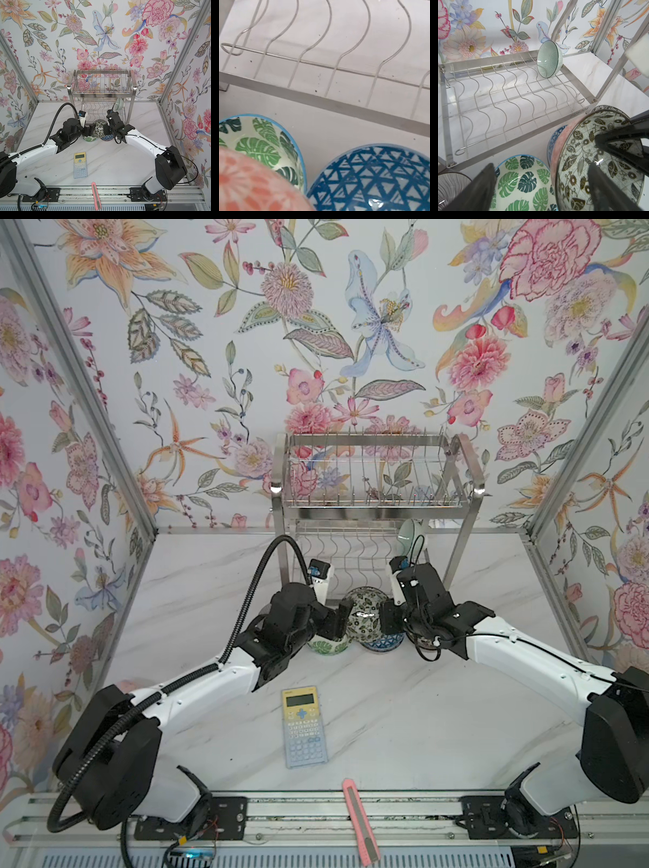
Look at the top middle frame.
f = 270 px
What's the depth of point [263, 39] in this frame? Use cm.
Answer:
Depth: 32.8 cm.
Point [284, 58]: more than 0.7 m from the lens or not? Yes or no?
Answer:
no
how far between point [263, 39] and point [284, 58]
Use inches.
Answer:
About 1.8 in apart.
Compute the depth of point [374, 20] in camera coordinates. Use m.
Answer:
The depth is 0.282 m.
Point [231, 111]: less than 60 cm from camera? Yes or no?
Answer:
yes
